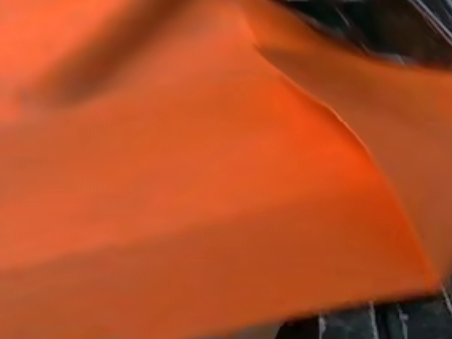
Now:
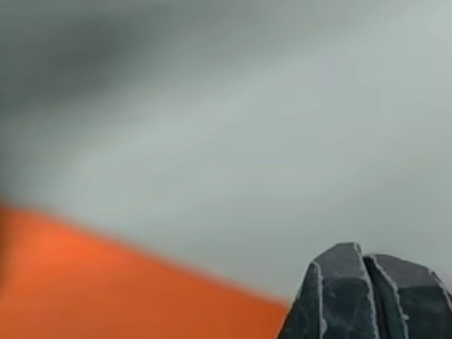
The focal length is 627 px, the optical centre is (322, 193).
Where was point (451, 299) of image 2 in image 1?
on the gripper
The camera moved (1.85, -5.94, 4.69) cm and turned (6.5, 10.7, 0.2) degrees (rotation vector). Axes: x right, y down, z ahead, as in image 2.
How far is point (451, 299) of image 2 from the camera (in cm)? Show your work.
Match in image 1: it moves with the camera, so can't triangulate
Depth ≈ 8.0 cm
